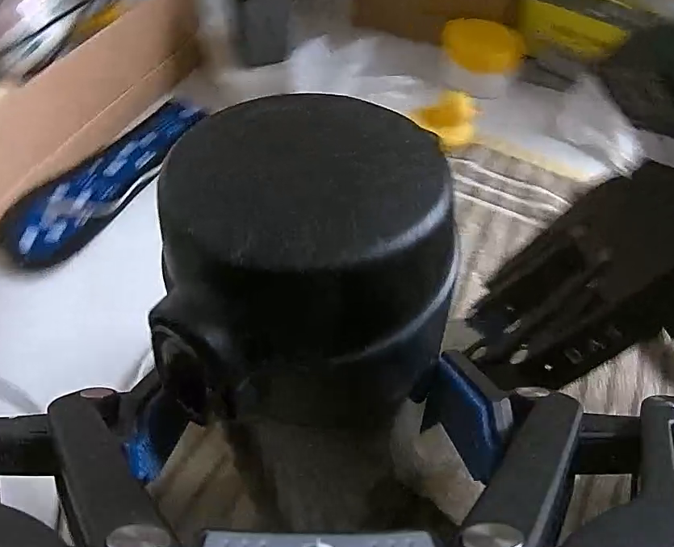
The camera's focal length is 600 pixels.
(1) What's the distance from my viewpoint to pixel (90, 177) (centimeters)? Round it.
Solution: 40 centimeters
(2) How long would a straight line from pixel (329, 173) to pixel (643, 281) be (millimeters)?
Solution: 126 millimeters
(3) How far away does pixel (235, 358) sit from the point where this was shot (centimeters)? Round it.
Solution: 10 centimeters
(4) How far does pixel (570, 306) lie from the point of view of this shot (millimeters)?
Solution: 207 millimeters
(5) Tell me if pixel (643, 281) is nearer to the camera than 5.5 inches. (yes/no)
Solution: no
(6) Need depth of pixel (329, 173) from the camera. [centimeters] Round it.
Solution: 11 centimeters
